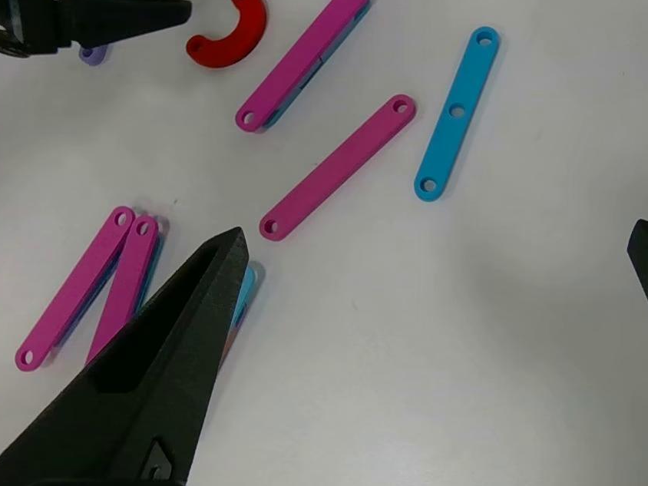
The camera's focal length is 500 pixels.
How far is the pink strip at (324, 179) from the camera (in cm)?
31.8
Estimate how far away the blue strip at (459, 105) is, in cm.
32.4
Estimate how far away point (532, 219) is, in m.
0.29
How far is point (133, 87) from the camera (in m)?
0.38
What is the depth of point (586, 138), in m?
0.29
